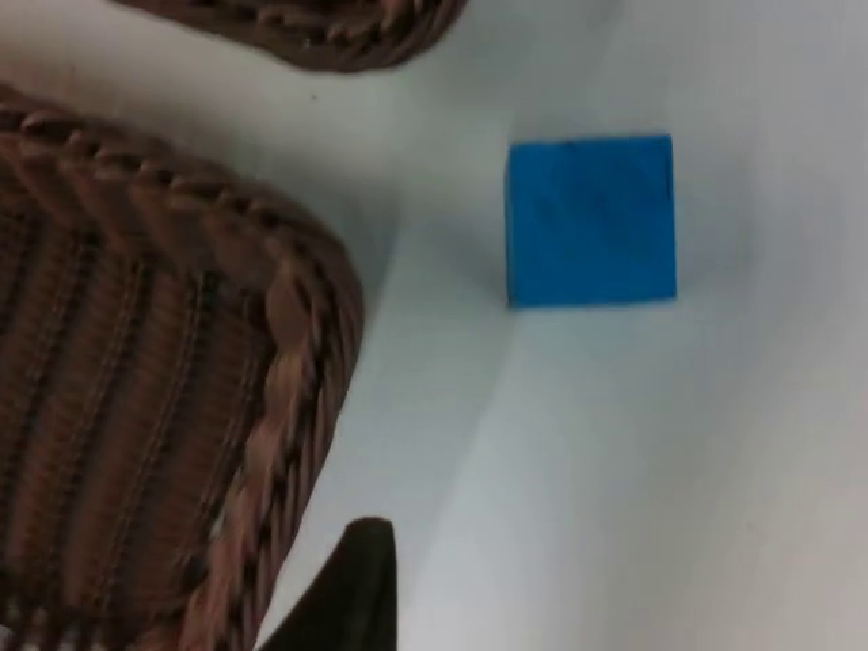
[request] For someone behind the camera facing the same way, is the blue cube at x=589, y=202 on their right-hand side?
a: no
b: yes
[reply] b
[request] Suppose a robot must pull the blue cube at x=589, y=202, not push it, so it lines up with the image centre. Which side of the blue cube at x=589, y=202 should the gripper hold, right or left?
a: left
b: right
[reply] a
